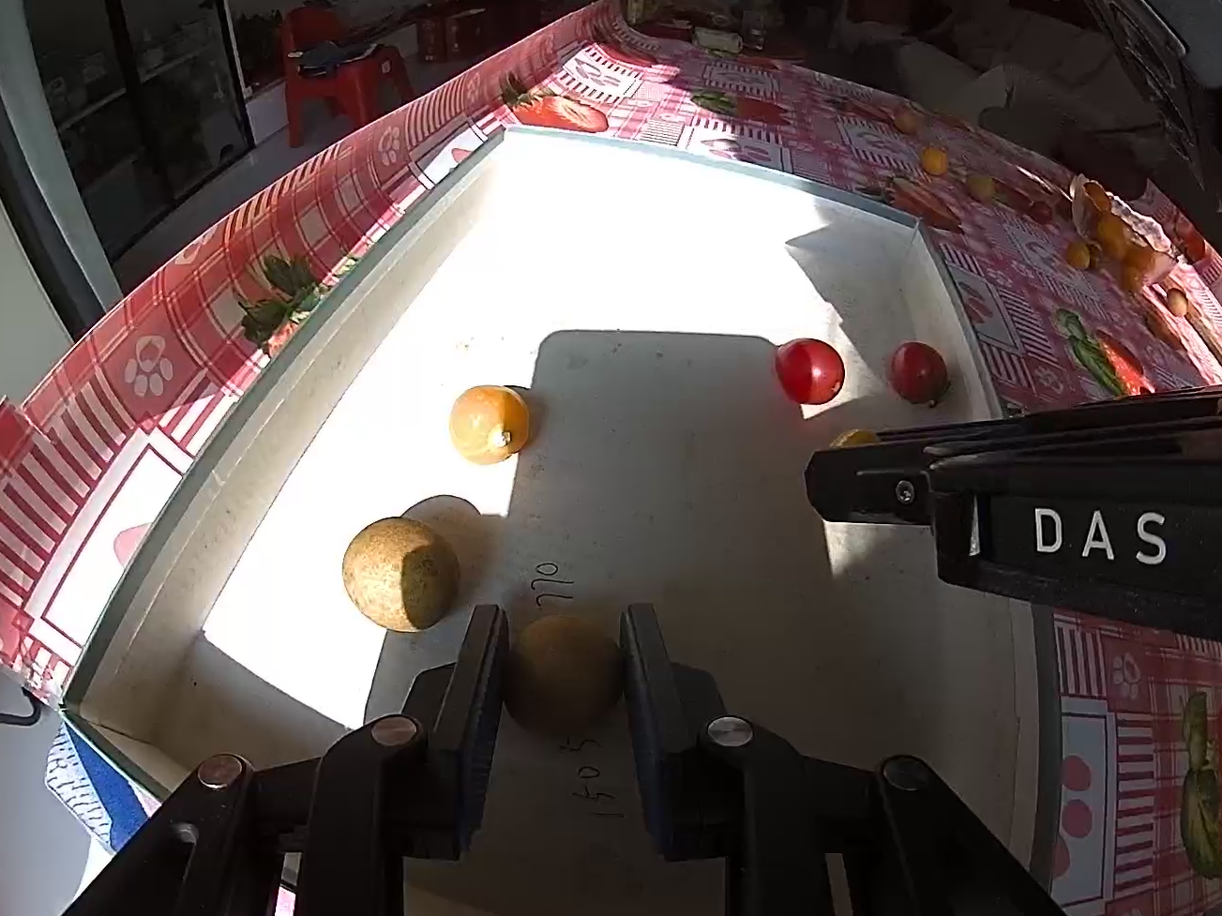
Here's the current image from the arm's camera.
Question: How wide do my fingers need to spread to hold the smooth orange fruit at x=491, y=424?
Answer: 2.2 centimeters

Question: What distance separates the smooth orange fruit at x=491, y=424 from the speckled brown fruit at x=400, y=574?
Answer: Straight line: 5.1 centimeters.

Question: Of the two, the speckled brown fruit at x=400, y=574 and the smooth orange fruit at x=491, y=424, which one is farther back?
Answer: My answer is the smooth orange fruit.

